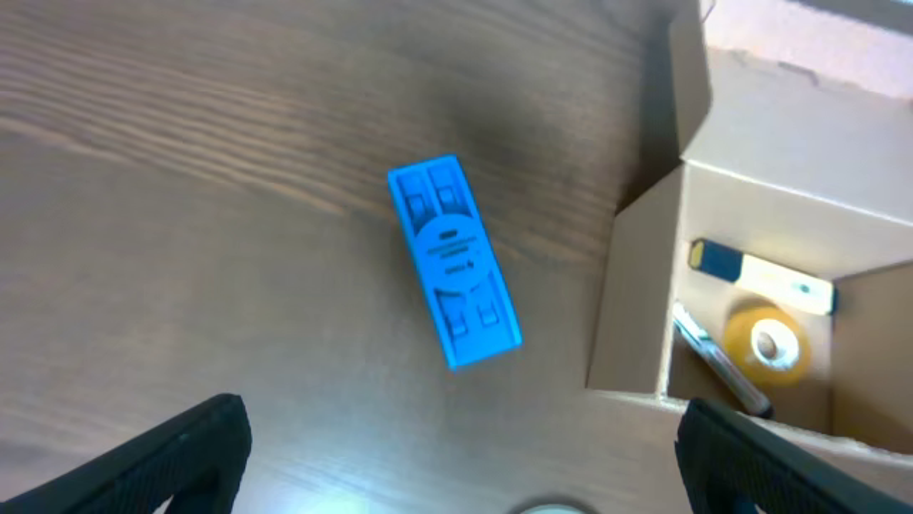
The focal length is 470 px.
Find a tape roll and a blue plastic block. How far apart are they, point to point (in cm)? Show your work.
Tape roll: at (765, 340), depth ≈ 33.4 cm
Blue plastic block: at (464, 286), depth ≈ 30.5 cm
Offset in the image plane ≈ 22.3 cm
Depth offset = 33.4 − 30.5 = 2.9 cm
Straight-line distance = √(offset in the image plane² + depth offset²) = √(22.3² + 2.9²) = 22.5 cm
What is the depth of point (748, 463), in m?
0.07
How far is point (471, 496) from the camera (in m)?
0.30
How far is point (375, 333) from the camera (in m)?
0.32
